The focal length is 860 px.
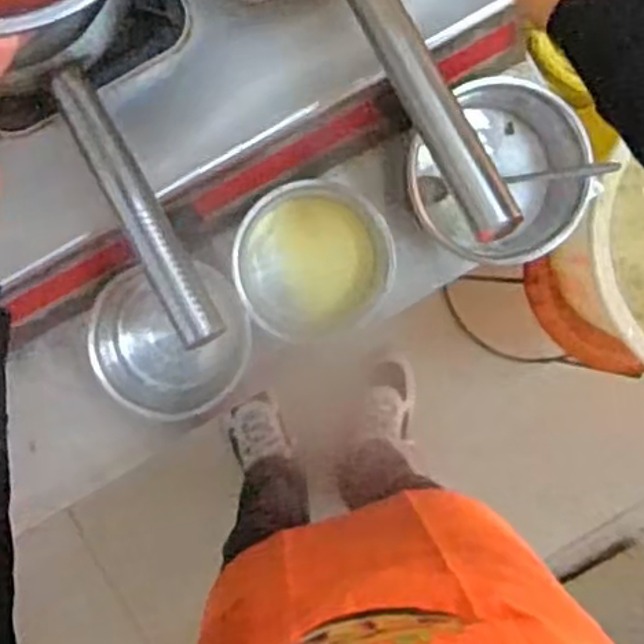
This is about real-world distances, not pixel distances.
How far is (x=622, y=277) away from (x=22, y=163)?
74.2 cm

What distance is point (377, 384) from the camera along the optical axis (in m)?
1.362

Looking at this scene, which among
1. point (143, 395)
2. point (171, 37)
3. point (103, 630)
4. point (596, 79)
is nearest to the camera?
point (596, 79)

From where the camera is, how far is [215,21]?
0.663 metres

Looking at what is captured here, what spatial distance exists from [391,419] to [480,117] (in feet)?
2.237

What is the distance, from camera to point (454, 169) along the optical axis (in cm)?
52.7

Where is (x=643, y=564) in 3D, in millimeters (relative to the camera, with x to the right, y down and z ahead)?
(524, 394, 1452)

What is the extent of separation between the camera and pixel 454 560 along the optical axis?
78.0cm

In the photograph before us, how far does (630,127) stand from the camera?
1.463 ft

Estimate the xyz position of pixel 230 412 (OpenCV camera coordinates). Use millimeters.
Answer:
(-164, 159, 1564)

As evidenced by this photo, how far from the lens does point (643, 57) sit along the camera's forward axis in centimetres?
43.1

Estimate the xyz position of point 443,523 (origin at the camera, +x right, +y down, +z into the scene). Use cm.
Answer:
(11.7, 19.3, 85.1)

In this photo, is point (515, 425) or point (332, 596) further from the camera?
point (515, 425)

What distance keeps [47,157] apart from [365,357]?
75.7 centimetres

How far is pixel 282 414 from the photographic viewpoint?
153.5cm

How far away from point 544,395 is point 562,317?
1.552ft

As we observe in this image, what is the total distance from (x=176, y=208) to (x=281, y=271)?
0.395 feet

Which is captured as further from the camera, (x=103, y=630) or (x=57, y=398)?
(x=103, y=630)

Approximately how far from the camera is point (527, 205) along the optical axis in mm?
765

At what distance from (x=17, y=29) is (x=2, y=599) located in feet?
0.880

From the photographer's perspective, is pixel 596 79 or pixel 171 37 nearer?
pixel 596 79

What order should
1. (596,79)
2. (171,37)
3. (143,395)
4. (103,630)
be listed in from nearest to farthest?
(596,79), (171,37), (143,395), (103,630)

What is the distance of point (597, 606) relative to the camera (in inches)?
55.30
